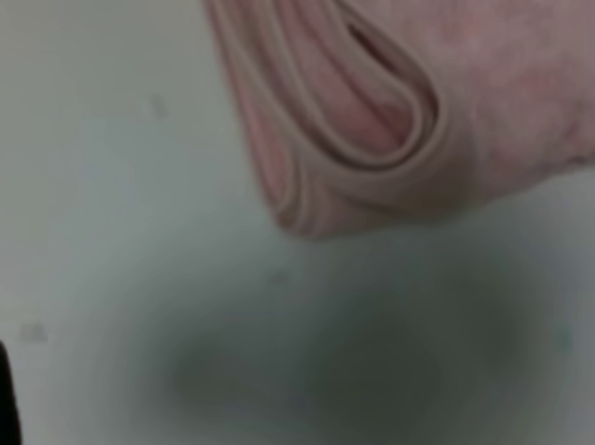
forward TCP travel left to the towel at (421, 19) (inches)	8.6
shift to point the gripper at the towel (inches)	1.5 to the right; 0.4 up
